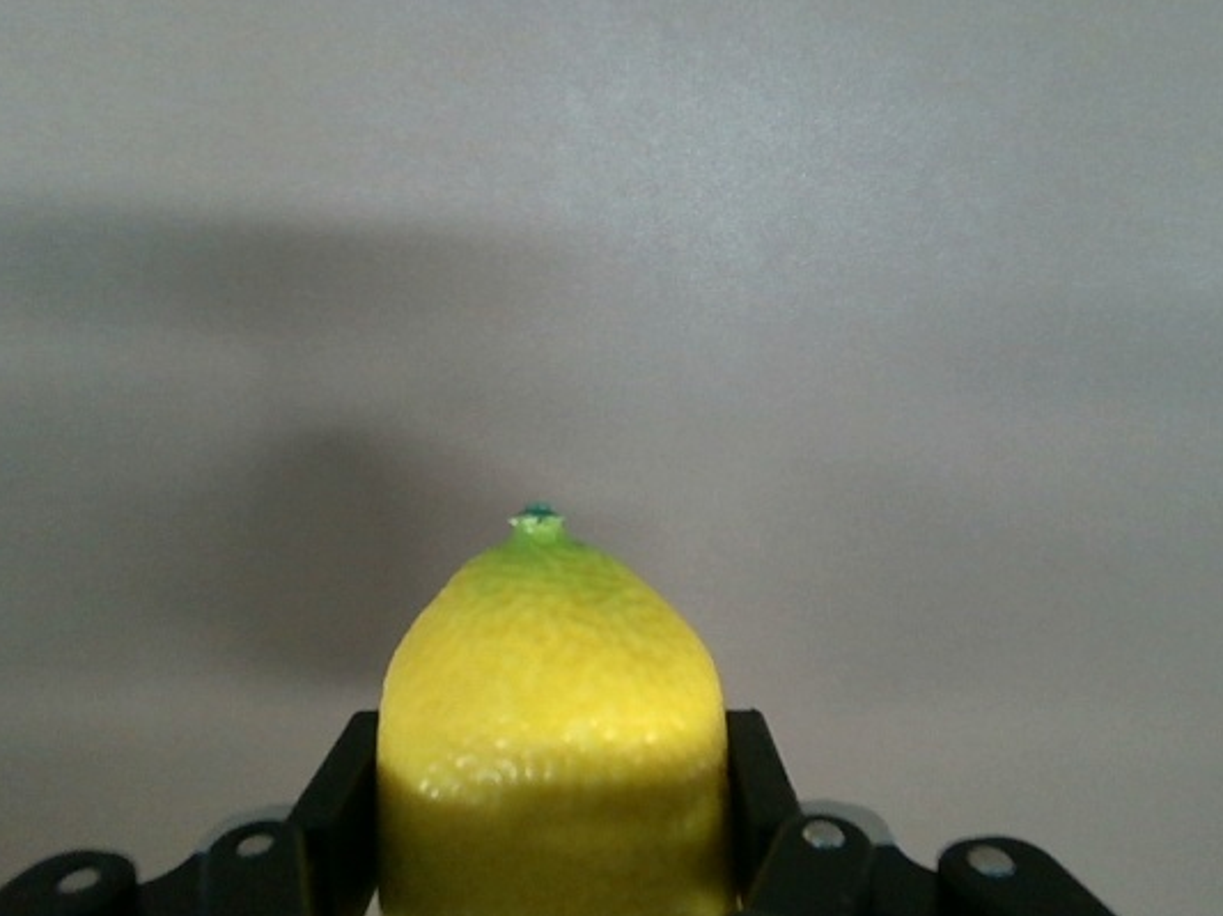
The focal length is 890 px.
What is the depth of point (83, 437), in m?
0.257
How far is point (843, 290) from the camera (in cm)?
27.4
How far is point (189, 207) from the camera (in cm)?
24.8
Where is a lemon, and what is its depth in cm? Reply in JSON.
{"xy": [554, 802], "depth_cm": 11.2}
